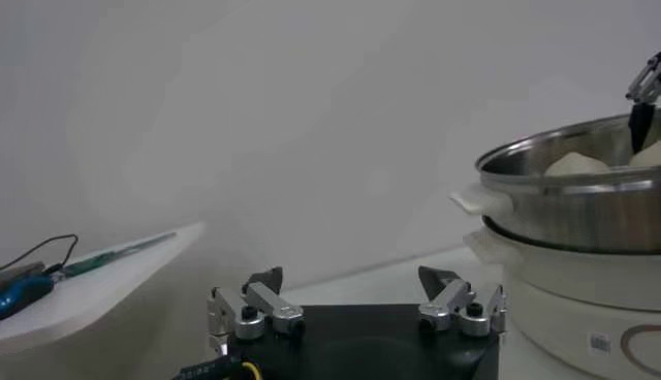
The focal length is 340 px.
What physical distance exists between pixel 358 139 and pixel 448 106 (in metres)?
0.187

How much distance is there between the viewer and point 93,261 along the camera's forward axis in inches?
21.62

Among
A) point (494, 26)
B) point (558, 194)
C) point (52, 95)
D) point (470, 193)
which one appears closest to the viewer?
point (558, 194)

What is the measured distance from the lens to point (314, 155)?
2.282 ft

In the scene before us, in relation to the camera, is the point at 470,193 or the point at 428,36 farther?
the point at 428,36

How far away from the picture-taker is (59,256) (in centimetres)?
71.4

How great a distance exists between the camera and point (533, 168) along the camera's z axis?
49.2 cm

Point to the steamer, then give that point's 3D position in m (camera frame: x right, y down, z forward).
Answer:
[578, 208], at (0.221, 0.011, 0.300)

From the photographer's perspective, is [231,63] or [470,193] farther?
[231,63]

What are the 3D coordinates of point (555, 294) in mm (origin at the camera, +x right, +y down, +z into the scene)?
(231, 102, 347)

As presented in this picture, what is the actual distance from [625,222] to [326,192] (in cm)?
50.1

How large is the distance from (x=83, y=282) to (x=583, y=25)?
36.78 inches

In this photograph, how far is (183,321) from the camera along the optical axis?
77.9 cm

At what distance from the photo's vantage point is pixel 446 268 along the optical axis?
25.50 inches

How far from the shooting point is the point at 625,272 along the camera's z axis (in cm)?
28.7

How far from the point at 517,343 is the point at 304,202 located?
1.472 feet

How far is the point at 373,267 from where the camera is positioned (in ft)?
2.436

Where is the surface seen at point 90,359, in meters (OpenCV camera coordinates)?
(-0.573, 0.391, 0.805)
